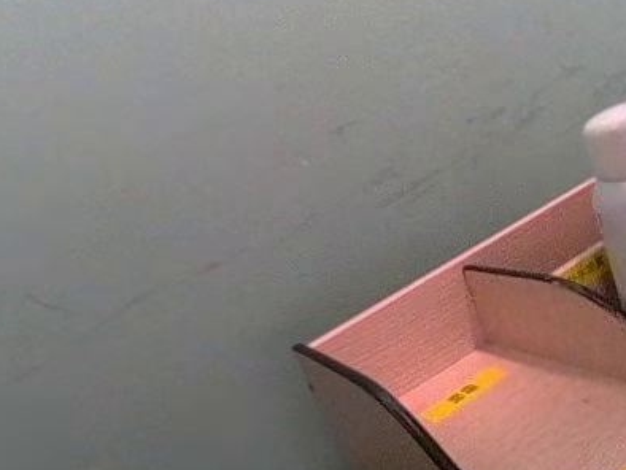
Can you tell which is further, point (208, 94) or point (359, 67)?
point (359, 67)

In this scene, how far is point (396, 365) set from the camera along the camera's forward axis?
16.33 inches

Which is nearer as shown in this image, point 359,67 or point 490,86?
point 359,67

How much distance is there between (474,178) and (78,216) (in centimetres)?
31.6

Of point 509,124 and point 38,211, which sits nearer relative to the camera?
point 38,211

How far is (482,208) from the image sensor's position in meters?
0.54

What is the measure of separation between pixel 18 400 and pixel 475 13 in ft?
1.48

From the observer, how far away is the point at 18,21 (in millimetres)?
379

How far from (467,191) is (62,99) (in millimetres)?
323

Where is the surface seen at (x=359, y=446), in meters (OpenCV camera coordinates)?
(0.025, 0.115, 0.340)

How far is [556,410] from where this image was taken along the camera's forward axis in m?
0.35

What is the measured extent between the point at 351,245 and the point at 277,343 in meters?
0.10

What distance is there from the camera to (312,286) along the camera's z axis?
48.2 centimetres

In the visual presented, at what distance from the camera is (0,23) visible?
1.230 feet

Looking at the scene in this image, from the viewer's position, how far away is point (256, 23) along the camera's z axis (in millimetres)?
440

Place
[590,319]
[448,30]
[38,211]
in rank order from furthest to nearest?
1. [448,30]
2. [38,211]
3. [590,319]

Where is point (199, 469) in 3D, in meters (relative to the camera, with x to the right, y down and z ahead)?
(-0.086, 0.177, 0.465)

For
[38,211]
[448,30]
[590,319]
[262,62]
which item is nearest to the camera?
[590,319]

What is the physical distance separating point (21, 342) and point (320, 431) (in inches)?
9.38

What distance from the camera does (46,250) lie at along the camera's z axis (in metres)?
0.40

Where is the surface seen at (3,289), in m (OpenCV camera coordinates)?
(-0.201, 0.036, 0.394)

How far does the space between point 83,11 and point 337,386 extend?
28.1cm

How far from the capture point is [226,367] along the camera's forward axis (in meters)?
0.46
